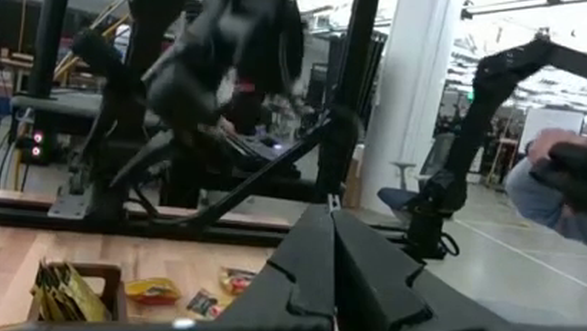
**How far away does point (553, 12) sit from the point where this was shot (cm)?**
420.4 centimeters

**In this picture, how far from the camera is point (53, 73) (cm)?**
97.7 centimeters

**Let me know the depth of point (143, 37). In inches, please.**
24.9 inches

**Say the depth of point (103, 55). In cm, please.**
62.7 centimeters

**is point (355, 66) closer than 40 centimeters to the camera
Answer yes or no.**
no

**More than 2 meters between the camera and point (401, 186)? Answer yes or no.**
yes

